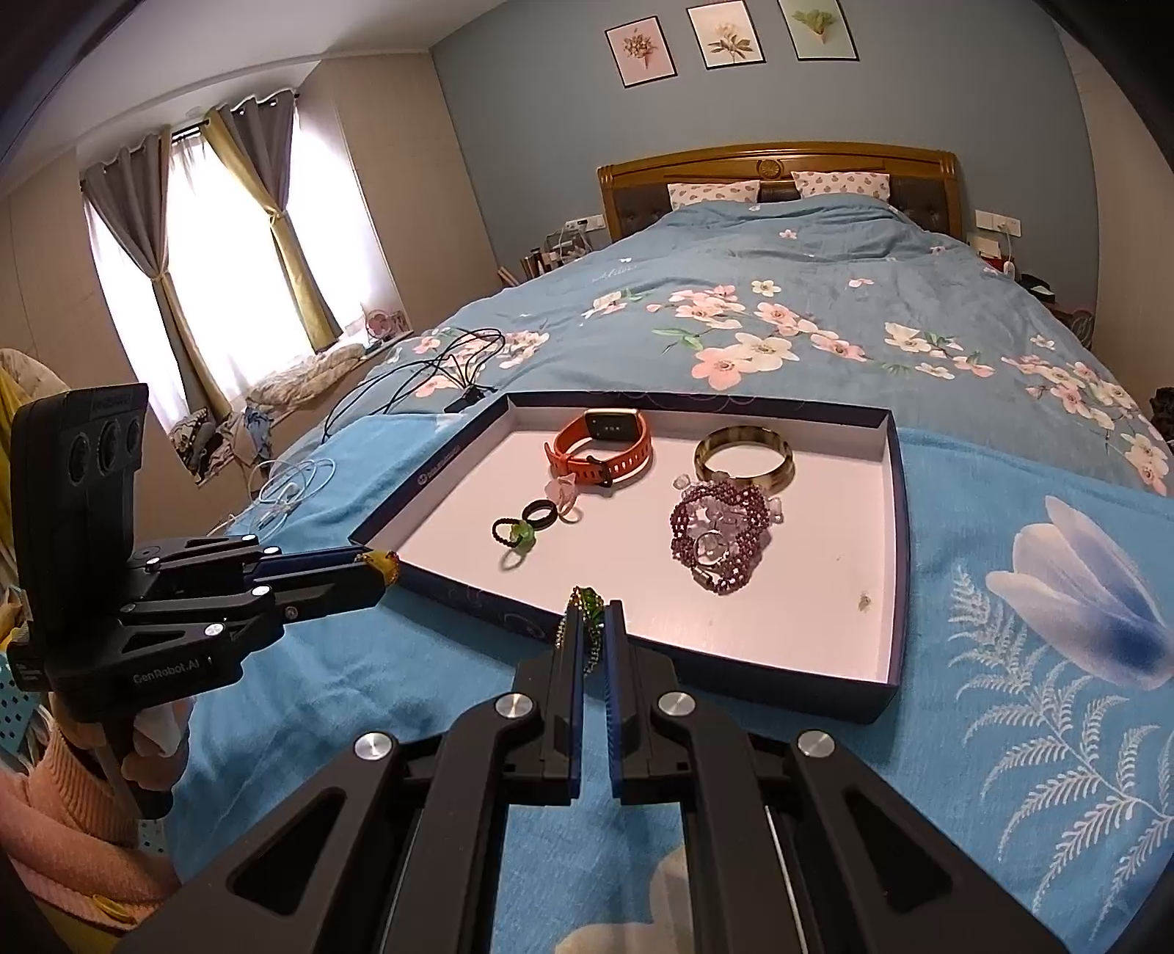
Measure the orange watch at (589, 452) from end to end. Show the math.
Real size ≈ 7.1 cm
Endpoints: (555, 473), (645, 420)
Apparent size = √((645 − 555)² + (473 − 420)²) = 104 px
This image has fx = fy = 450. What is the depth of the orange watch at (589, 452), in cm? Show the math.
Depth = focal length × real size / apparent size = 450 × 7.1 / 104 = 30.7 cm
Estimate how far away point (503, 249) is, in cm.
260.1
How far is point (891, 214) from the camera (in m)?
1.153
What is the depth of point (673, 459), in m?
0.290
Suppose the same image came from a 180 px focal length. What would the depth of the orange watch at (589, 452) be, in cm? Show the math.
Depth = focal length × real size / apparent size = 180 × 7.1 / 104 = 12.3 cm
